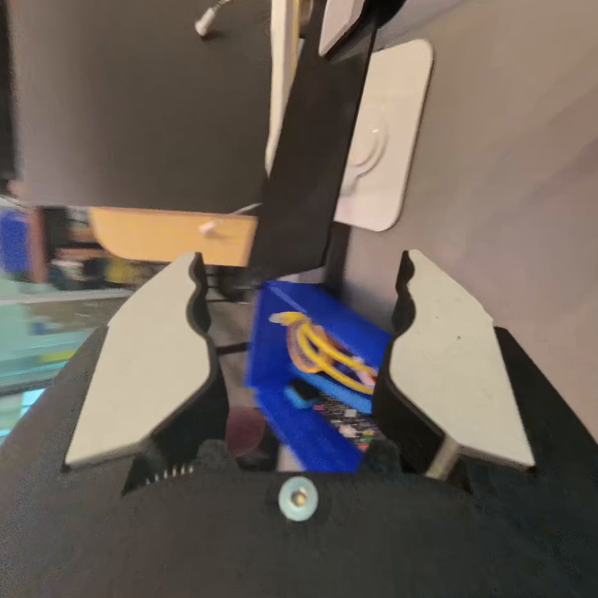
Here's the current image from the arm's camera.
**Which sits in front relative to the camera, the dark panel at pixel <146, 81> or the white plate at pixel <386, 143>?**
the dark panel

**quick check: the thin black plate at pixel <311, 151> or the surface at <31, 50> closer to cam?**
the thin black plate at pixel <311, 151>

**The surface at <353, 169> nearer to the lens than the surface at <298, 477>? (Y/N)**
N

